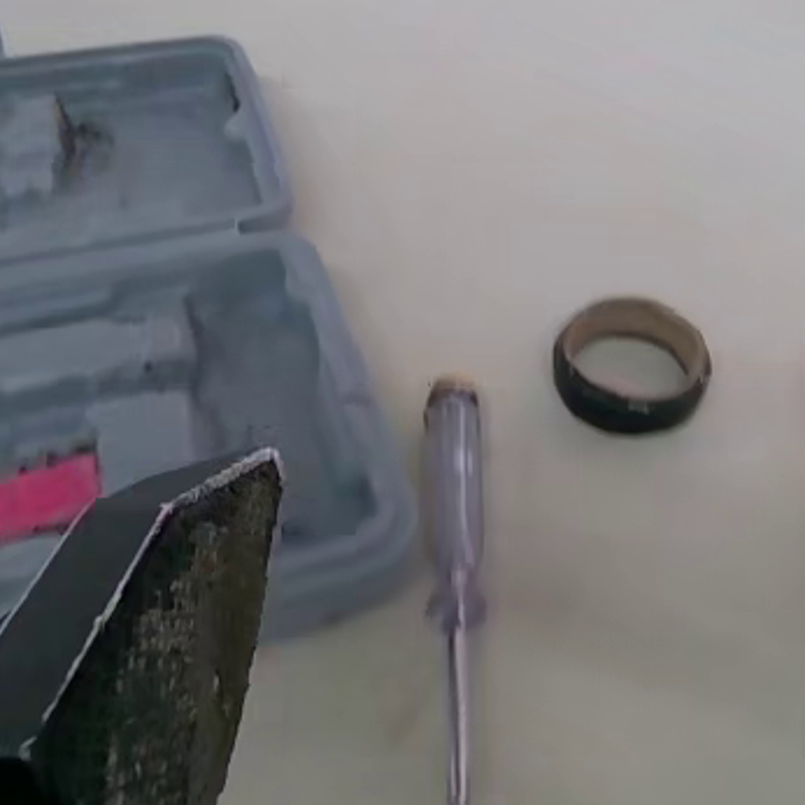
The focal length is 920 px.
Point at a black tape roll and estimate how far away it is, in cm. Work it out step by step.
Position in the image: (615, 410)
Endpoints: (554, 366), (710, 366)
Apparent span = 710 - 554 = 156 px
True span ≈ 4.1 cm
Distance from the camera = focal length · true span / apparent span = 920 · 4.1 / 156 = 24.2 cm
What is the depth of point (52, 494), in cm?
19.4
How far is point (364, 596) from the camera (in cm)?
19.0
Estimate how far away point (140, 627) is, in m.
0.066
